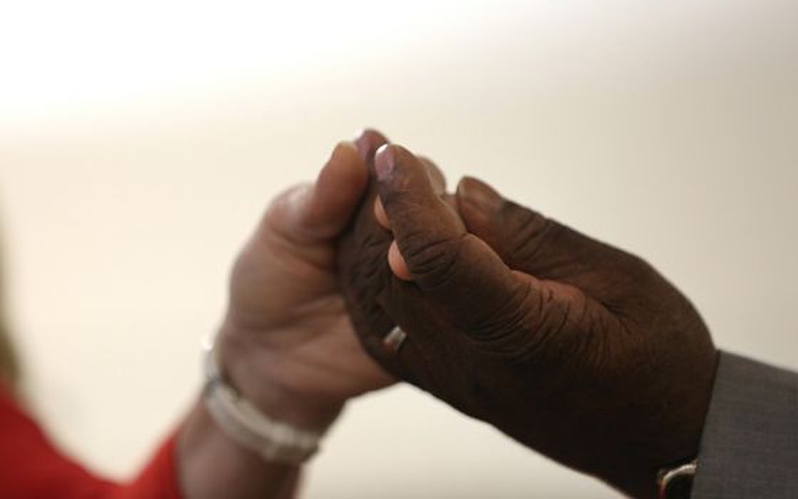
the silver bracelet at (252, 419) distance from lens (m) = 0.53
